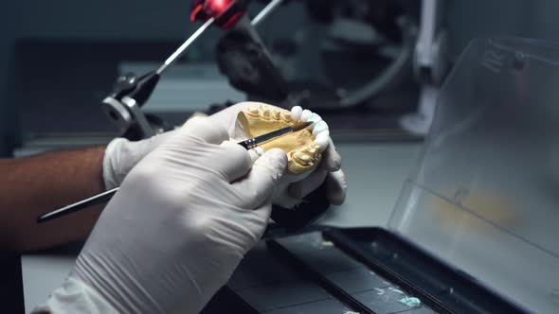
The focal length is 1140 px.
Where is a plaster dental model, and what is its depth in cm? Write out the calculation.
Position in the image: (290, 143)
Edges: (254, 103), (312, 171)
Size in pixels = sqrt((312 - 254)^2 + (171 - 103)^2) = 89 px
Physical size ≈ 5.6 cm
Depth = focal length * physical size / size in pixels = 1140 * 5.6 / 89 = 71.7 cm
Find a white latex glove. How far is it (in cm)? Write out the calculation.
Position in the image: (226, 119)
Edges: (107, 149), (344, 174)
Size in pixels = sqrt((344 - 107)^2 + (174 - 149)^2) = 238 px
Physical size ≈ 15.6 cm
Depth = focal length * physical size / size in pixels = 1140 * 15.6 / 238 = 74.7 cm
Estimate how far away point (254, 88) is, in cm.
90.6
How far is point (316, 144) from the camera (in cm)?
70.3
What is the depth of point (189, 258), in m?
0.635
